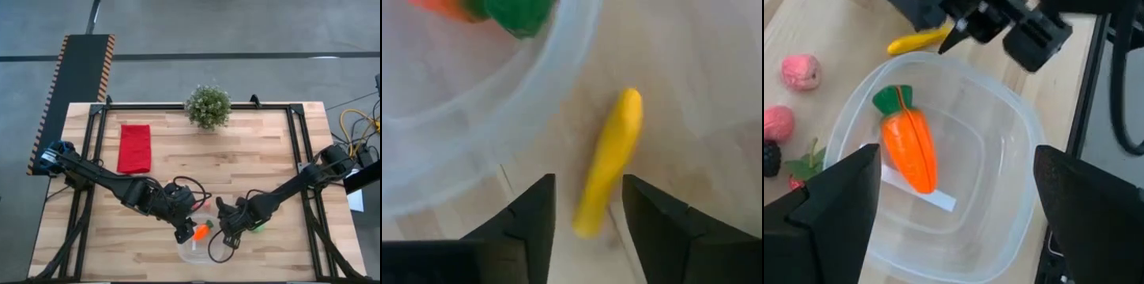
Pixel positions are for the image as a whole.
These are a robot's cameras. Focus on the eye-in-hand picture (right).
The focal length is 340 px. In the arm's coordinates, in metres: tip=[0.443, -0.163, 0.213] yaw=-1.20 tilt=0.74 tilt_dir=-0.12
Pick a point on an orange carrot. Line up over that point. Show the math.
Orange carrot: pixel (910, 148)
Spot straight below the gripper: (849, 183)
Gap right in the picture ≈ 0.038 m
Gap up in the picture ≈ 0.026 m
Picture right, in the arm's axes = (cos(yaw), sin(yaw)) = (cos(-1.20), sin(-1.20)) = (0.362, -0.932)
Picture up, in the arm's axes = (-sin(yaw), cos(yaw)) = (0.932, 0.362)
Move = gap right * picture right + gap up * picture up = 0.038 * (0.362, -0.932) + 0.026 * (0.932, 0.362) = (0.038, -0.026) m
Goal = tip + move = (0.443, -0.163) + (0.038, -0.026) = (0.481, -0.189) m
Distance to move = sqrt(0.038^2 + (-0.026)^2) = 0.046 m
Lined up before the move (within 0.02 m)? 0.046 >= 0.02, so no
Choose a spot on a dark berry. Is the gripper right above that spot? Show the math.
Dark berry: pixel (764, 157)
Spot straight below the gripper: (849, 183)
Gap right in the picture ≈ -0.067 m
Gap up in the picture ≈ 0.016 m
Picture right, in the arm's axes = (cos(yaw), sin(yaw)) = (cos(-1.20), sin(-1.20)) = (0.362, -0.932)
Picture up, in the arm's axes = (-sin(yaw), cos(yaw)) = (0.932, 0.362)
Move = gap right * picture right + gap up * picture up = -0.067 * (0.362, -0.932) + 0.016 * (0.932, 0.362) = (-0.009, 0.068) m
Goal = tip + move = (0.443, -0.163) + (-0.009, 0.068) = (0.434, -0.095) m
Distance to move = sqrt((-0.009)^2 + 0.068^2) = 0.069 m
Lined up (within 0.02 m)? 0.069 >= 0.02, so no
